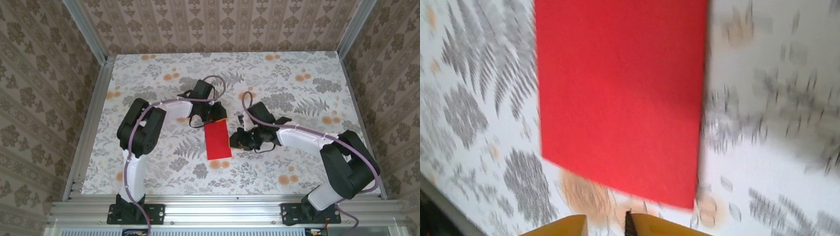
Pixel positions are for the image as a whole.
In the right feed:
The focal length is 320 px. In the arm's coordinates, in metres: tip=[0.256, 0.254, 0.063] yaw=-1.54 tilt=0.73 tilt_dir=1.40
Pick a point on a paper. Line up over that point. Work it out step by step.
Paper: at (619, 47)
Spot straight below the gripper: (692, 163)
Gap right in the image ≈ -0.036 m
Gap up in the image ≈ 0.044 m
Image right, in the arm's axes = (cos(yaw), sin(yaw)) = (cos(-1.54), sin(-1.54)) = (0.031, -1.000)
Image up, in the arm's axes = (-sin(yaw), cos(yaw)) = (1.000, 0.031)
Move = gap right · image right + gap up · image up = -0.036 · (0.031, -1.000) + 0.044 · (1.000, 0.031) = (0.043, 0.037) m
Target = tip + move = (0.256, 0.254) + (0.043, 0.037) = (0.299, 0.291) m
Length of the move = √(0.043² + 0.037²) = 0.057 m
Already lined up (within 0.02 m)? 0.057 ≥ 0.02, so no
